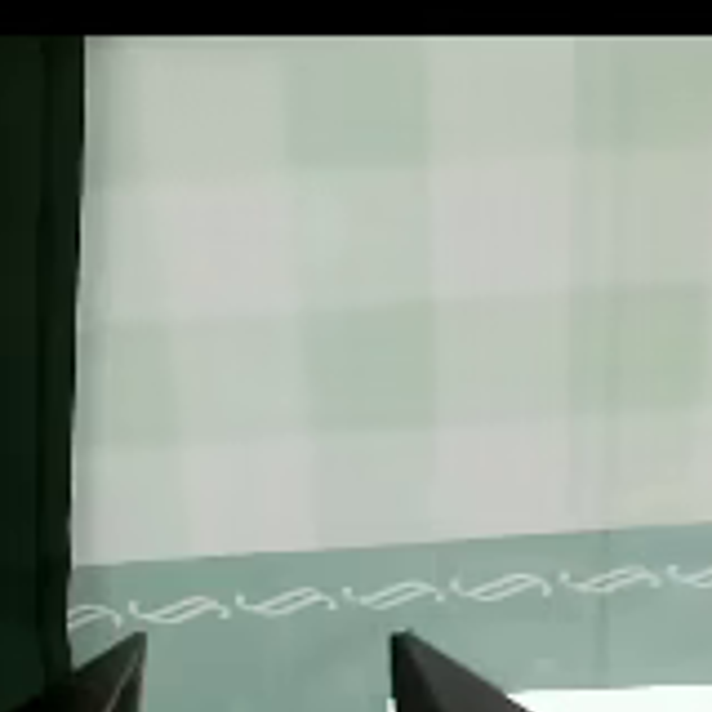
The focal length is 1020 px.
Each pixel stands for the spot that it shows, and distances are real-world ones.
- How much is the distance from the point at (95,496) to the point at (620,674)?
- around 20.1cm
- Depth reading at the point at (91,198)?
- around 30.3cm
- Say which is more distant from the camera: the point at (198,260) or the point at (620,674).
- the point at (620,674)
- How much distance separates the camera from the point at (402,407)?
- around 33.5cm
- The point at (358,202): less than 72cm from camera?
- yes
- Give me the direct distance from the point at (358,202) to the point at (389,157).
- around 1.6cm
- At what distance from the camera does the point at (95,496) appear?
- around 32.9cm
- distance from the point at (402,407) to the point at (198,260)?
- around 8.1cm
